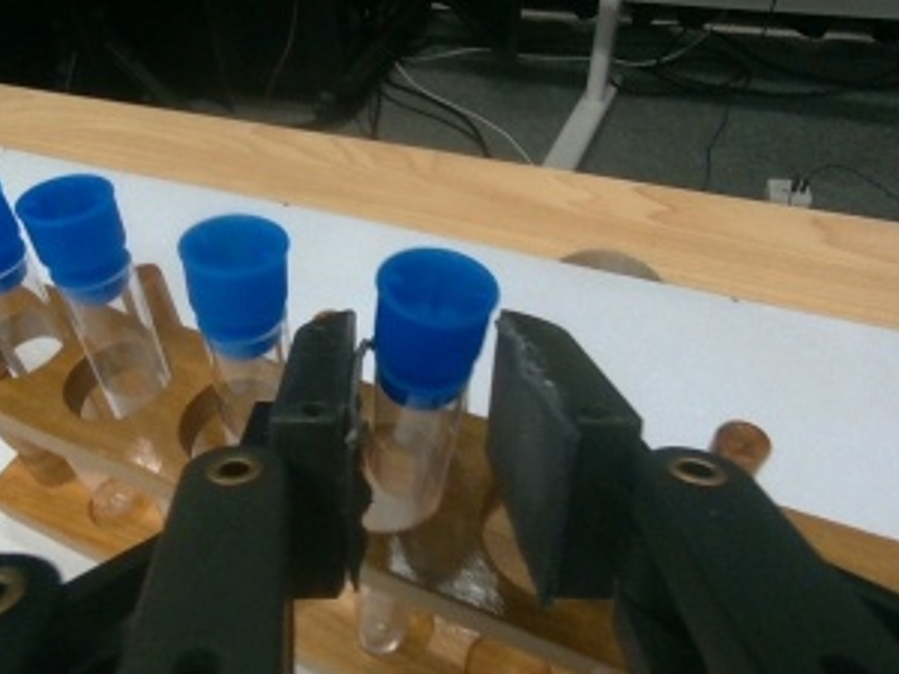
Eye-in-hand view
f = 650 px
I'd like to know the width of the blue cap at [439, 292]. Tell me briefly.
Somewhere near 1.2 cm.
Camera-to-blue cap at [439, 292] range? Tell me briefly.
Its depth is about 7.7 cm.
The blue cap at [439, 292], length end to end? Tell me briefly.
Probably 1.9 cm.
